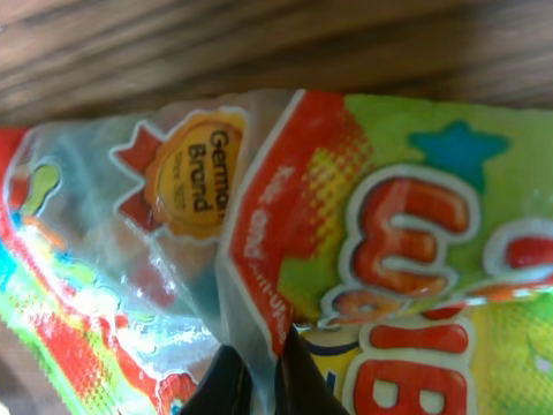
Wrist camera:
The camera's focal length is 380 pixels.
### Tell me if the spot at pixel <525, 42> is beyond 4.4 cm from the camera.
yep

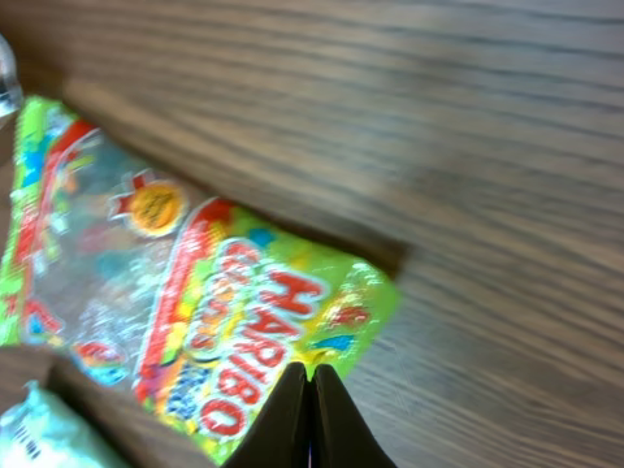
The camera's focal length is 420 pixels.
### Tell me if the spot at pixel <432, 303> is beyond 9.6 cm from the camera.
yep

